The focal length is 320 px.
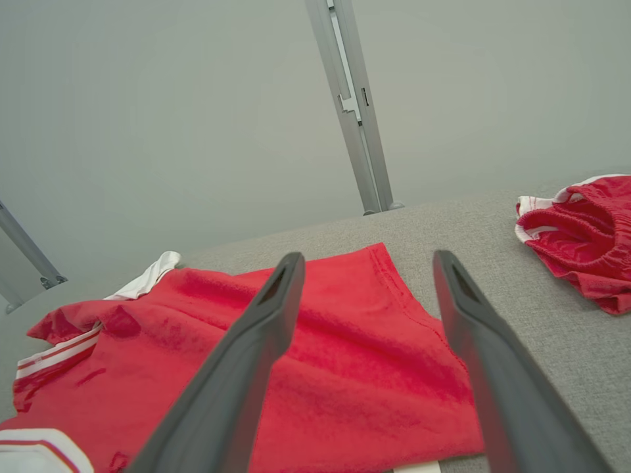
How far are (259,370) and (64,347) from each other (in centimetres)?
36.8

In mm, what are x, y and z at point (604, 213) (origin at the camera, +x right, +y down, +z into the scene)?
(237, -19, 235)

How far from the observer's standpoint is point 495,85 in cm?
59.0

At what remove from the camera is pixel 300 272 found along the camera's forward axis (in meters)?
0.105

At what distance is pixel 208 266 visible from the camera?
472 millimetres

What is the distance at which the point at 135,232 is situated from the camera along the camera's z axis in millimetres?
931

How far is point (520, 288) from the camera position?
0.248m

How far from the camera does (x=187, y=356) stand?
298mm

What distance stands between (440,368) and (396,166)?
57.7cm

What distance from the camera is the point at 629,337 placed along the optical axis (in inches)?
7.28

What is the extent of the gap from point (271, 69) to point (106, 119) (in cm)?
41.0

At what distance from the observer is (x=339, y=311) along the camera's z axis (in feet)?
0.858

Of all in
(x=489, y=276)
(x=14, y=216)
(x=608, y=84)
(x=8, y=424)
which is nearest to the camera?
(x=489, y=276)

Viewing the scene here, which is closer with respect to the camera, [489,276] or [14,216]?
[489,276]

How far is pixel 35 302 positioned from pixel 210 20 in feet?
1.923

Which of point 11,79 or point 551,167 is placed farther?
point 11,79

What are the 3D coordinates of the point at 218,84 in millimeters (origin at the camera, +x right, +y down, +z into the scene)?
(-199, -315, 693)

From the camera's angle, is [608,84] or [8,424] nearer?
[8,424]

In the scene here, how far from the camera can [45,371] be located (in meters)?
0.334

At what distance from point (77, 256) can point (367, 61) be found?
96.9cm

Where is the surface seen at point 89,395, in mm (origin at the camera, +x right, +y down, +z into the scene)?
(-200, 141, 306)

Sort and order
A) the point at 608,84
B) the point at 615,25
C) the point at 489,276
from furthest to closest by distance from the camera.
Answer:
the point at 608,84 → the point at 615,25 → the point at 489,276

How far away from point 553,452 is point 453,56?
0.693m
